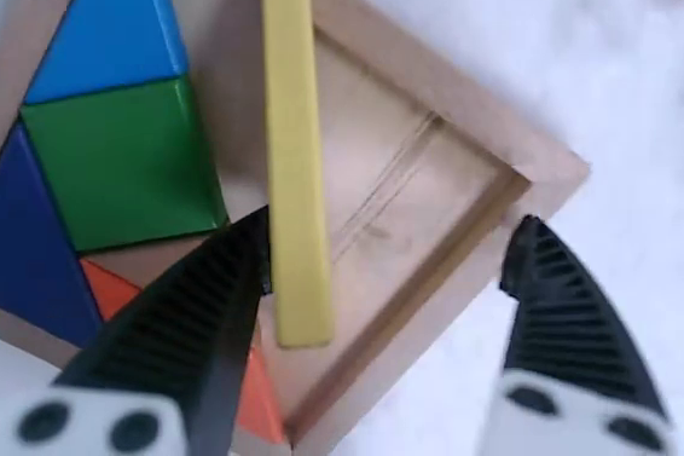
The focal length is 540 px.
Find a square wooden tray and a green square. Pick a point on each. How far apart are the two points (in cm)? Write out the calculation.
Square wooden tray: pixel (434, 168), depth ≈ 12.7 cm
Green square: pixel (126, 160), depth ≈ 12.1 cm
Difference across the image ≈ 7.0 cm
Depth difference = 12.7 - 12.1 = 0.6 cm
Straight-line distance = √(difference across the image² + depth difference²) = √(7.0² + 0.6²) = 7.0 cm
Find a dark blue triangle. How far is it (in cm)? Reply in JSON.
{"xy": [12, 259], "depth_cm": 13.2}
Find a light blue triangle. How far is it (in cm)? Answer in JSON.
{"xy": [117, 38], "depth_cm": 11.4}
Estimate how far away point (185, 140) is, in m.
0.119
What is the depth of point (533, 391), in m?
0.076
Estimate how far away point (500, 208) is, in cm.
12.8
